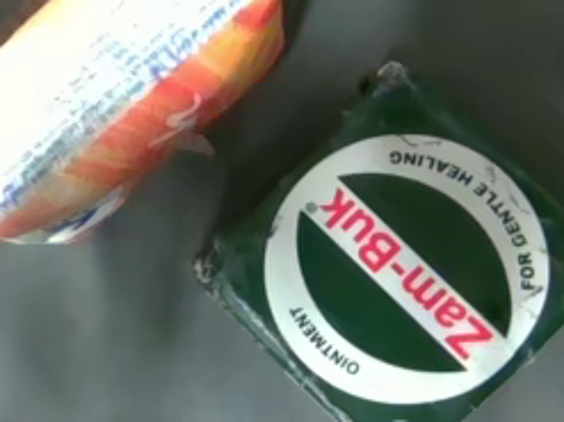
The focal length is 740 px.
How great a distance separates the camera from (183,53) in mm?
131

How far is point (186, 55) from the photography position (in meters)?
0.13

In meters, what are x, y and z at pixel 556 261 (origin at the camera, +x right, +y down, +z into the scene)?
(0.053, 0.010, 0.163)

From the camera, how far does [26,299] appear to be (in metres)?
0.18

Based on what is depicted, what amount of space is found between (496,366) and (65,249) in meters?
0.10

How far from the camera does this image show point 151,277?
0.18 meters

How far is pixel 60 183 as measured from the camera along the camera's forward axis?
131mm

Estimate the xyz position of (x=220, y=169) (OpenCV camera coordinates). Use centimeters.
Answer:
(-1.5, -1.0, 18.2)

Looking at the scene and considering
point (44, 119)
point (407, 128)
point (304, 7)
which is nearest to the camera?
point (44, 119)

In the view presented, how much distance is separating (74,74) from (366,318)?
0.08 m

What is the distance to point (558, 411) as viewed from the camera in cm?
18.9

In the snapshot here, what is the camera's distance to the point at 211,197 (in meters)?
0.18

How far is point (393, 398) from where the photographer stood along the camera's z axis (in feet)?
0.53

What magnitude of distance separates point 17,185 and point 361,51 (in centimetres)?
9.1

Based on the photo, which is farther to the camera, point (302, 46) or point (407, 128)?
point (302, 46)

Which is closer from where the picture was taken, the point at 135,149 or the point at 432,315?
the point at 135,149

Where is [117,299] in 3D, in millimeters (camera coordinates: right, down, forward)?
(-41, 22, 181)

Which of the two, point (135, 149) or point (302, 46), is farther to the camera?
point (302, 46)

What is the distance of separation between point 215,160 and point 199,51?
0.05m

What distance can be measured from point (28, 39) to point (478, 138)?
0.303ft

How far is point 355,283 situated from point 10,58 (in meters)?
0.08

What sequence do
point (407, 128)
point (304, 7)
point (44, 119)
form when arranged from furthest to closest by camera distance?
point (304, 7) → point (407, 128) → point (44, 119)

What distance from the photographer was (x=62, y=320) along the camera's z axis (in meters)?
0.18
